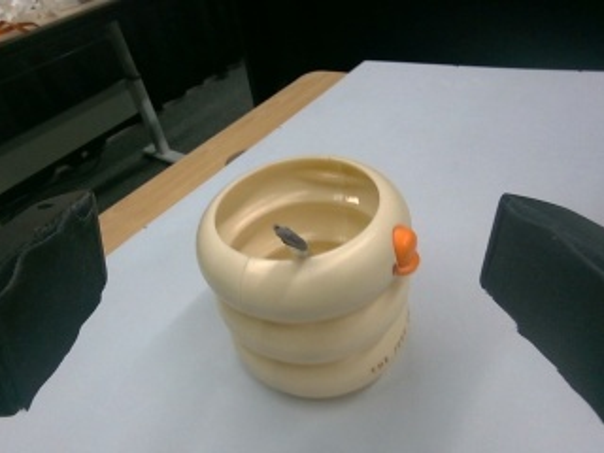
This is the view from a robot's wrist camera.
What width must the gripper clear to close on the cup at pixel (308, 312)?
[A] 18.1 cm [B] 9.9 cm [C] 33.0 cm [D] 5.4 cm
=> B
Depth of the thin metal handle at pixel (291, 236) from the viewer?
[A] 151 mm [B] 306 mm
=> A
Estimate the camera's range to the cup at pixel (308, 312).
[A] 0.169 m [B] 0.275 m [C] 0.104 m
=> A
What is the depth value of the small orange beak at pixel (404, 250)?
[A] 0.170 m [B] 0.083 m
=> A
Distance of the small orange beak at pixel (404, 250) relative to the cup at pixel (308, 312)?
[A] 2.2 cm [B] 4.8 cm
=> B
